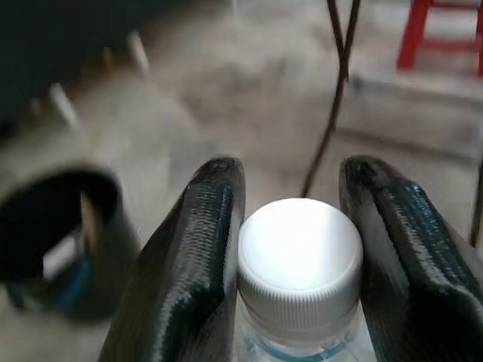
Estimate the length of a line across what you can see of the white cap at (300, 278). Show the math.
True size ~ 3.0 cm
Opposite edges: (300, 199), (300, 339)
Size in the image = 339 - 199 = 140 px
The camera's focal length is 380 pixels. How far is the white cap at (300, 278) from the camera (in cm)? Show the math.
Depth = focal length * true size / size in the image = 380 * 3.0 / 140 = 8.1 cm
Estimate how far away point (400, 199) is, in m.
0.071
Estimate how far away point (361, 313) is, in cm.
9.1
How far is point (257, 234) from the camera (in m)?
0.084
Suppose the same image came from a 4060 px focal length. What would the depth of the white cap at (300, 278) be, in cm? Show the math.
Depth = focal length * true size / size in the image = 4060 * 3.0 / 140 = 87.0 cm
